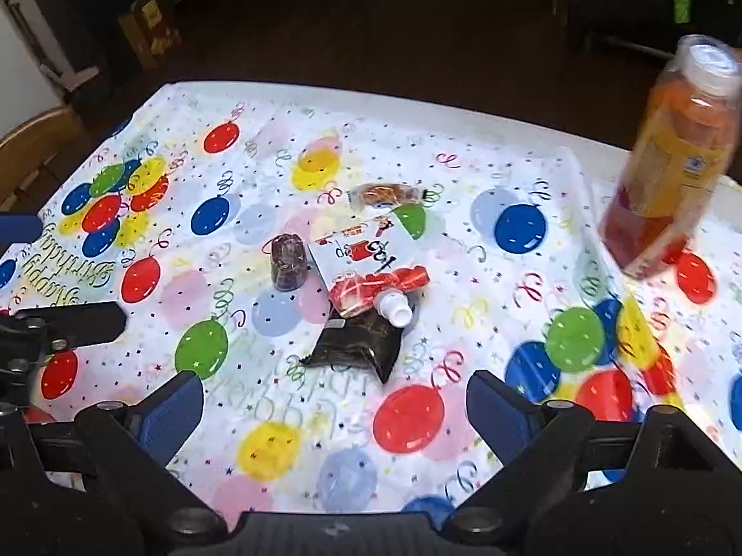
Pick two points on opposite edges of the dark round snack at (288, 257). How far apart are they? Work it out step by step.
Physical size: about 4.4 cm
Edge pixels: (288, 234), (290, 291)
Size in pixels = sqrt((290 - 288)^2 + (291 - 234)^2) = 57 px
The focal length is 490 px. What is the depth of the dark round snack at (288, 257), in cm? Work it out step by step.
Depth = focal length * physical size / size in pixels = 490 * 4.4 / 57 = 37.8 cm
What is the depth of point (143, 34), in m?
2.000
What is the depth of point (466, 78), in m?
1.598
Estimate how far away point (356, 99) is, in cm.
49.8
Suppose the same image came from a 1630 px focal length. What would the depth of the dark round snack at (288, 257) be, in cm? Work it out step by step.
Depth = focal length * physical size / size in pixels = 1630 * 4.4 / 57 = 125.8 cm
